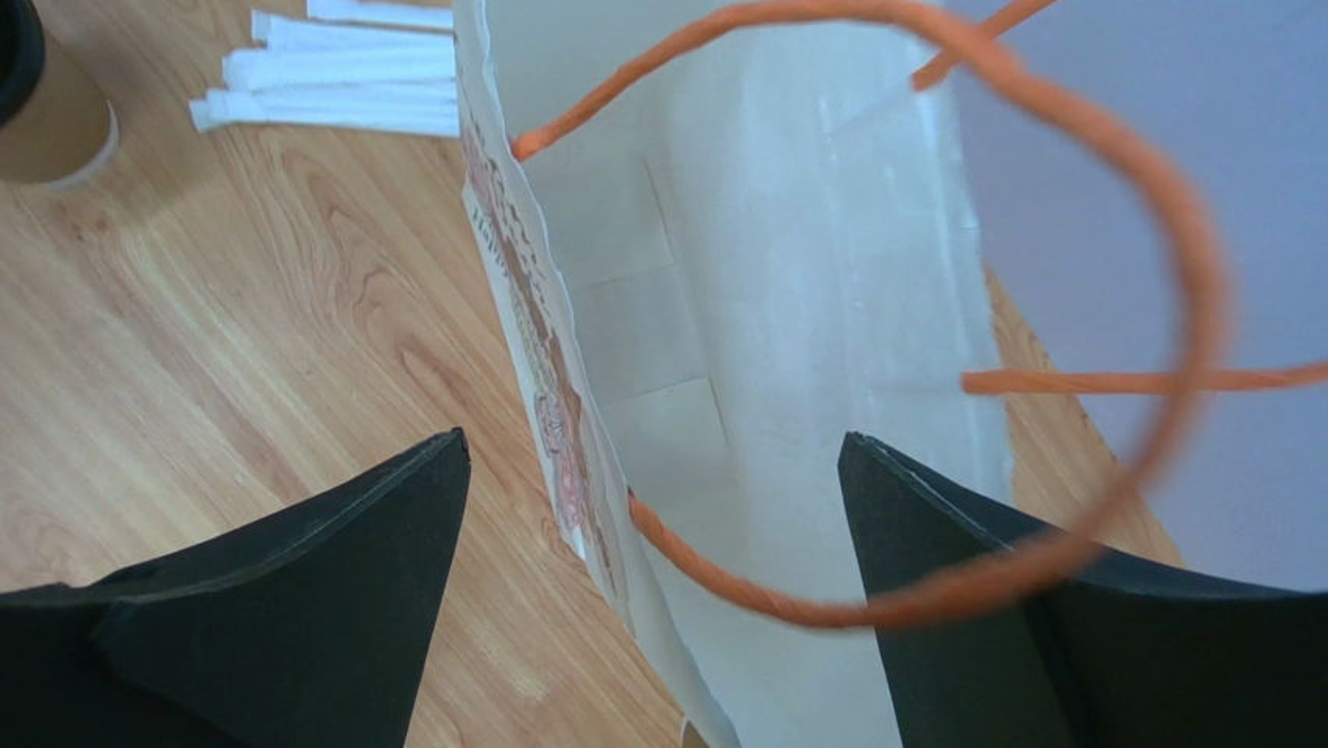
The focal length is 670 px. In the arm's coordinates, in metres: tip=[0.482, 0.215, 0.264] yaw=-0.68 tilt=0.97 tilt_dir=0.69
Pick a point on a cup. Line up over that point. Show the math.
Cup: pixel (56, 116)
Going straight down, the gripper lands at: (536, 426)
Error right in the image ≈ -0.210 m
Error up in the image ≈ 0.134 m
Image right, in the arm's axes = (cos(yaw), sin(yaw)) = (cos(-0.68), sin(-0.68)) = (0.778, -0.629)
Image up, in the arm's axes = (-sin(yaw), cos(yaw)) = (0.629, 0.778)
Move = error right × image right + error up × image up = -0.210 × (0.778, -0.629) + 0.134 × (0.629, 0.778) = (-0.079, 0.236) m
Target = tip + move = (0.482, 0.215) + (-0.079, 0.236) = (0.403, 0.451) m
Length of the move = √((-0.079)² + 0.236²) = 0.249 m
Lined up already (within 0.02 m)? 0.249 ≥ 0.02, so no
